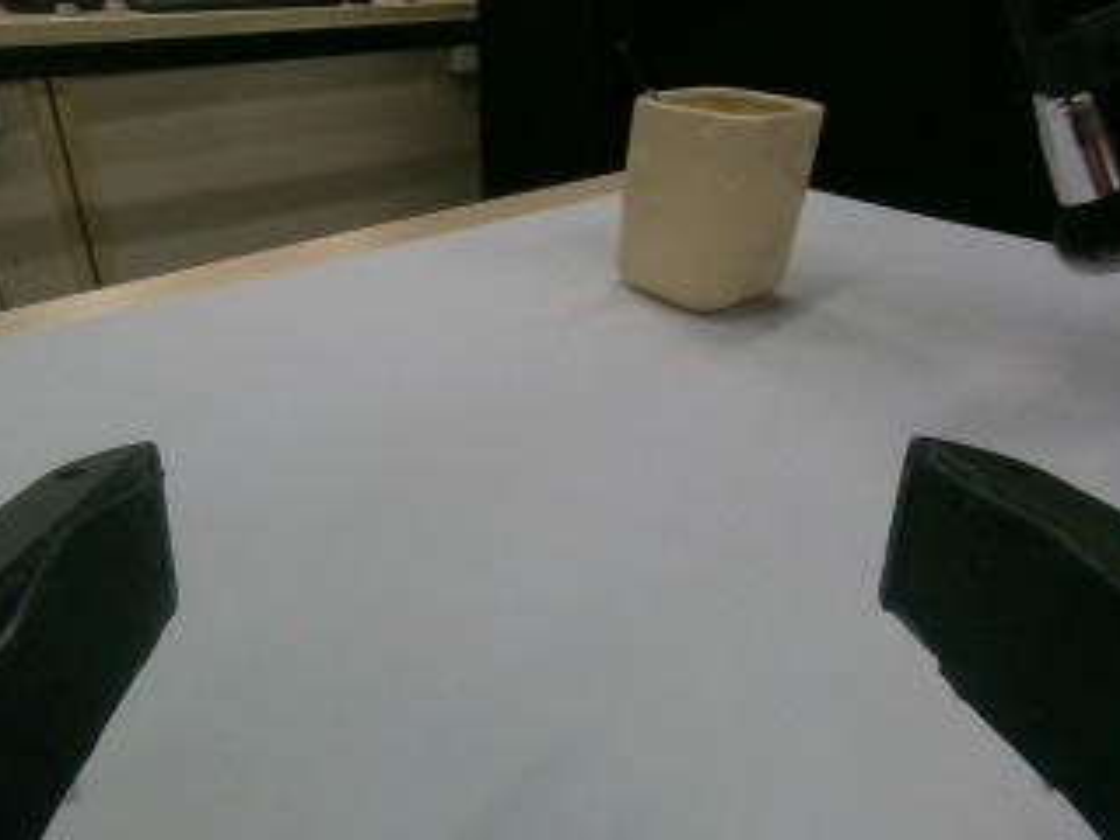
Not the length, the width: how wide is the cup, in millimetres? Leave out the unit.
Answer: 99
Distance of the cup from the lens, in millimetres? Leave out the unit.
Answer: 381
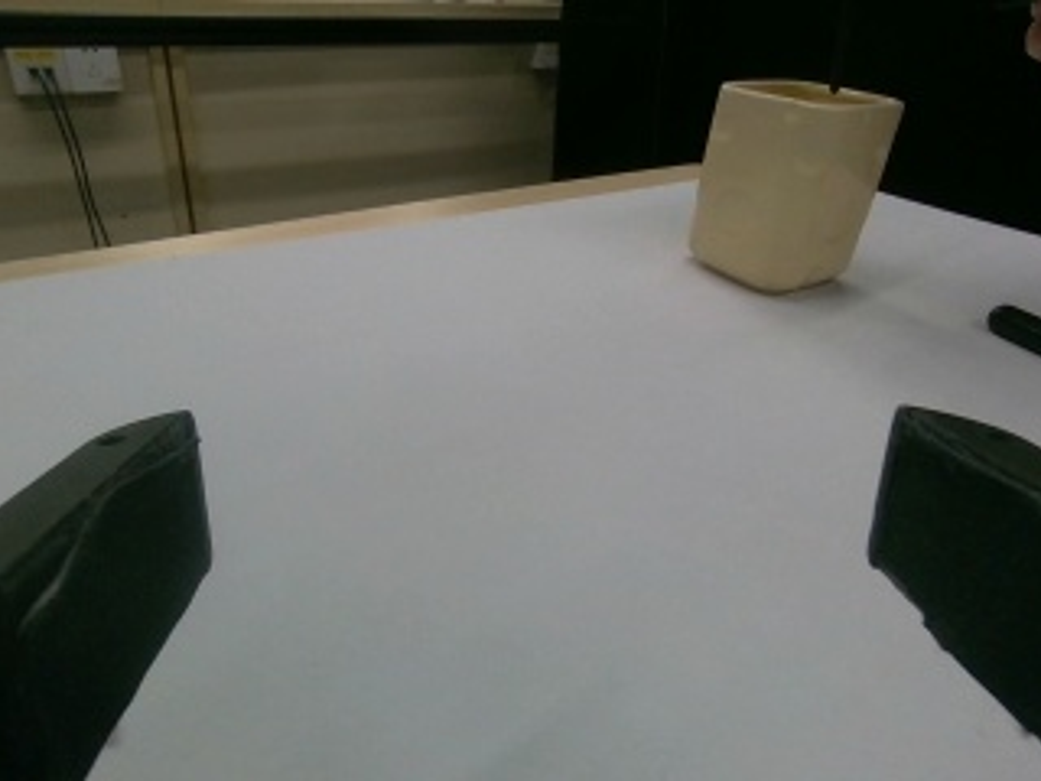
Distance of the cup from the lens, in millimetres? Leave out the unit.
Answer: 374
